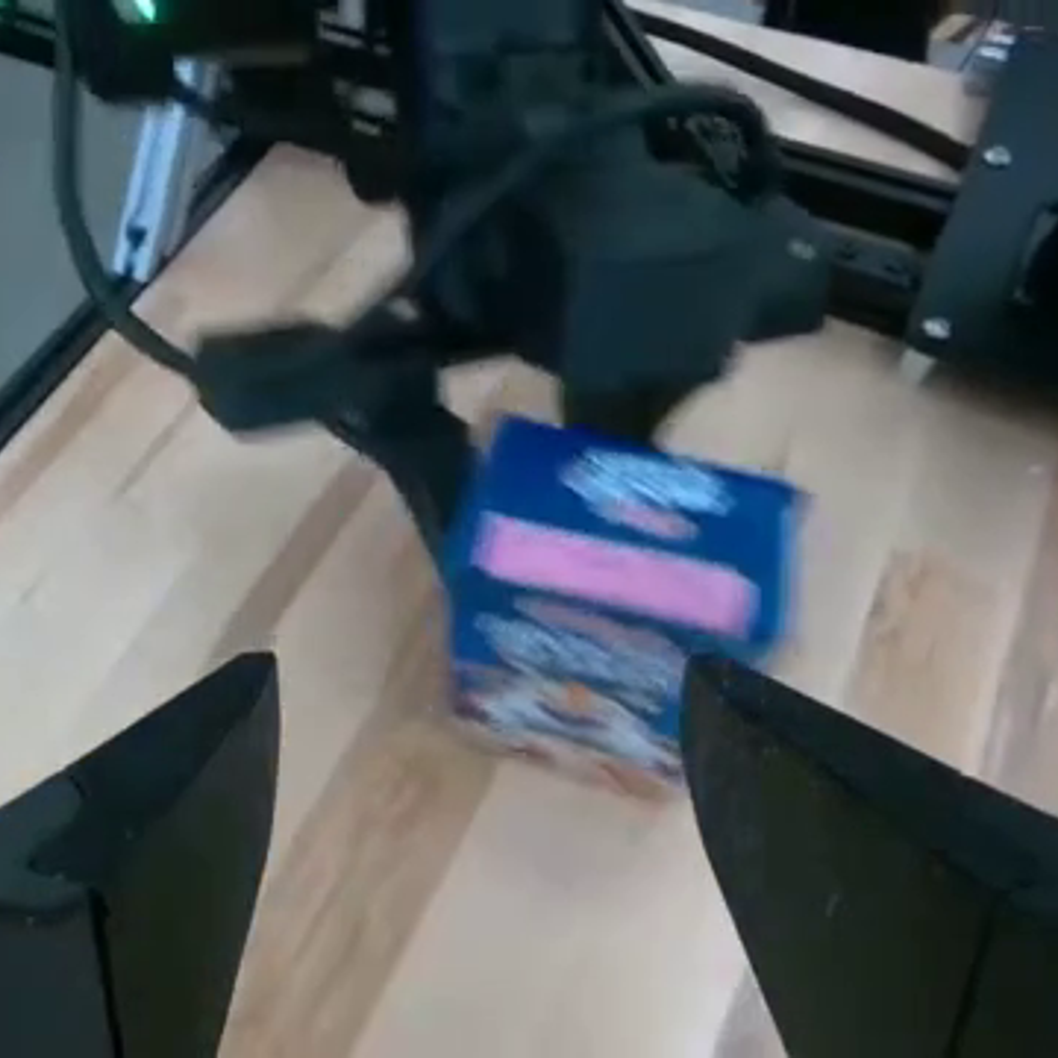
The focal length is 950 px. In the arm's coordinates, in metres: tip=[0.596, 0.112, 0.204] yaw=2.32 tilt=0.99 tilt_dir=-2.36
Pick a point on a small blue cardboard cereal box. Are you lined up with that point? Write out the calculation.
Small blue cardboard cereal box: at (615, 562)
Going straight down, the gripper lands at: (466, 998)
Gap right in the picture ≈ 0.035 m
Gap up in the picture ≈ 0.071 m
Picture right, in the arm's axes = (cos(yaw), sin(yaw)) = (cos(2.32), sin(2.32)) = (-0.681, 0.732)
Picture up, in the arm's axes = (-sin(yaw), cos(yaw)) = (-0.732, -0.681)
Move = gap right * picture right + gap up * picture up = 0.035 * (-0.681, 0.732) + 0.071 * (-0.732, -0.681) = (-0.076, -0.023) m
Target = tip + move = (0.596, 0.112) + (-0.076, -0.023) = (0.520, 0.089) m
Length of the move = sqrt((-0.076)^2 + (-0.023)^2) = 0.079 m
Lined up (within 0.02 m)? 0.079 >= 0.02, so no
